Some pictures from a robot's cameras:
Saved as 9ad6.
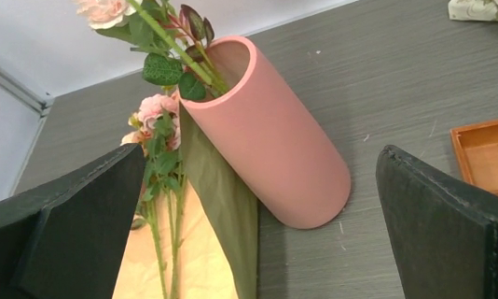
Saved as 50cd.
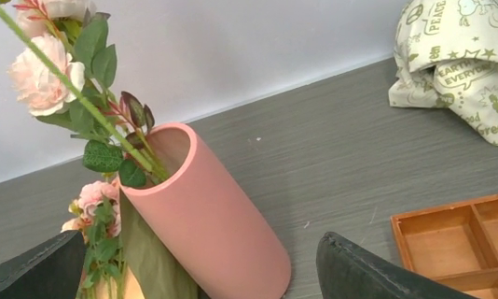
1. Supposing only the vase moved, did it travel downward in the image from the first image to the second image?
yes
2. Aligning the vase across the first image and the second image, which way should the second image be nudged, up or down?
up
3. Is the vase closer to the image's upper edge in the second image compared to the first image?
no
